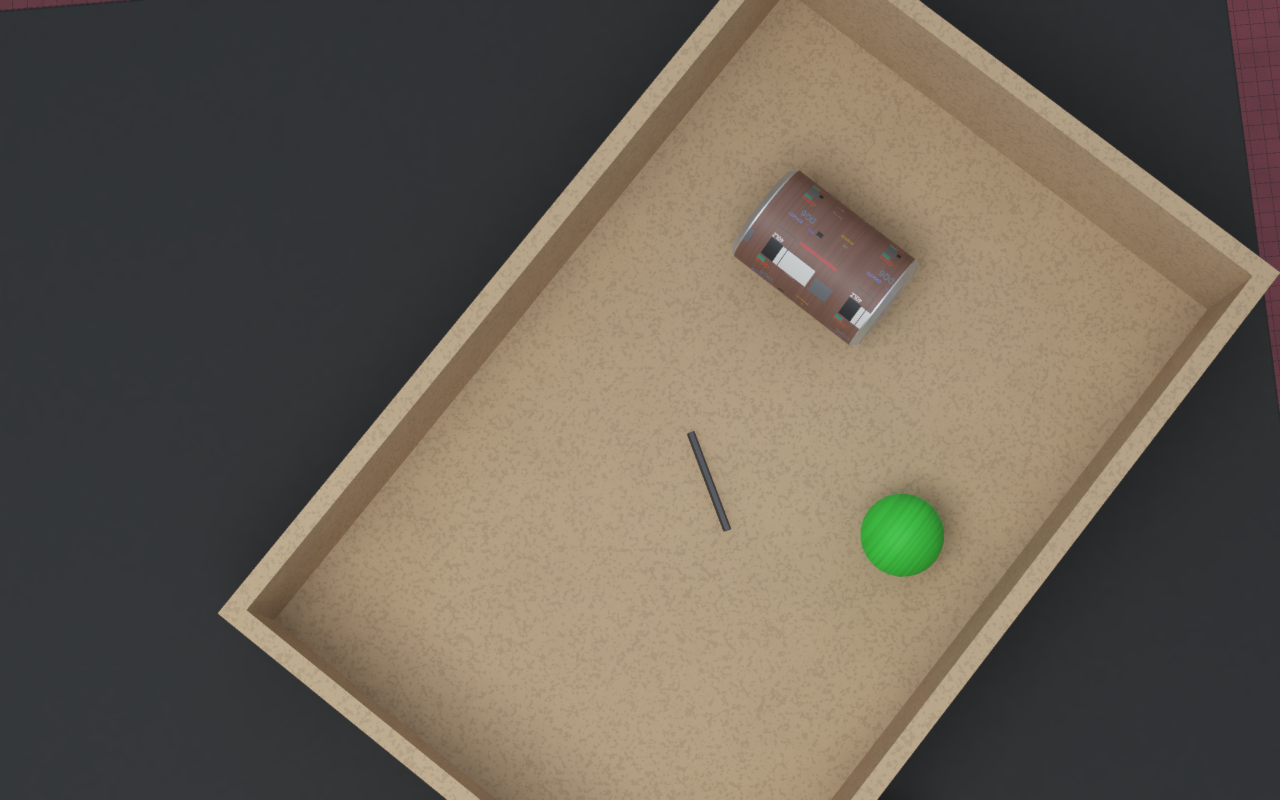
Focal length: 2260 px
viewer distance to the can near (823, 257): 1.5 m
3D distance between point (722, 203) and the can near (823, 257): 0.1 m
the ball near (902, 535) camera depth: 1.5 m
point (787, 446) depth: 1.6 m
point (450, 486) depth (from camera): 1.6 m
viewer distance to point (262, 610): 1.5 m
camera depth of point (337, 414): 1.6 m
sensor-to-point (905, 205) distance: 1.6 m
